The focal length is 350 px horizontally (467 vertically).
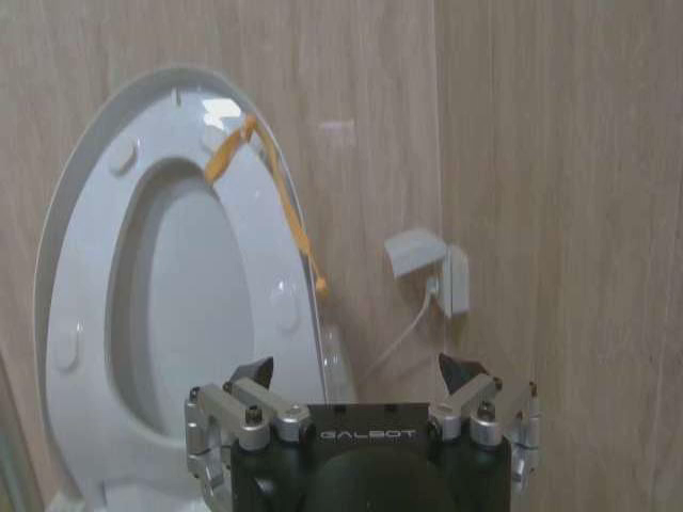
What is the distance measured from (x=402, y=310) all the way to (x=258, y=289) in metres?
0.393

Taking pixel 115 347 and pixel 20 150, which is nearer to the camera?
pixel 115 347

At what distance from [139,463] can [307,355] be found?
21.9 centimetres

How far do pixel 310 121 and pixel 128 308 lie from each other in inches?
15.83

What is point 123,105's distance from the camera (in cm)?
40.4

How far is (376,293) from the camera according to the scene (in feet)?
2.334

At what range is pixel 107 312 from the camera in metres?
0.397

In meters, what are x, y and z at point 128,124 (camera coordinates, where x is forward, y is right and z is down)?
(0.405, -0.256, -0.120)

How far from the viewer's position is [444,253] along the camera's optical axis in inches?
23.00

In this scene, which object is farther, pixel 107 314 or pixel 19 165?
pixel 19 165

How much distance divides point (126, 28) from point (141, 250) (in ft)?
1.318

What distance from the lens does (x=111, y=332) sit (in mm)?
409

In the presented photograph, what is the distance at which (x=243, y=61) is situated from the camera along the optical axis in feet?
2.122

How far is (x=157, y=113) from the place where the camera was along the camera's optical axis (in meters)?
0.405

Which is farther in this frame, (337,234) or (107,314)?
(337,234)

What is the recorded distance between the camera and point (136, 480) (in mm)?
406

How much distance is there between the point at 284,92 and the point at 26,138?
0.487m

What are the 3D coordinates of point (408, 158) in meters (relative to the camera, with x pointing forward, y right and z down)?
(0.688, 0.125, -0.151)

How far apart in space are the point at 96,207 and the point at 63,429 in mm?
194

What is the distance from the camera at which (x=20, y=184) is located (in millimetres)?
655

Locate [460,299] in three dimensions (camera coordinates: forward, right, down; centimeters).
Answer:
(57.0, 19.1, 4.9)
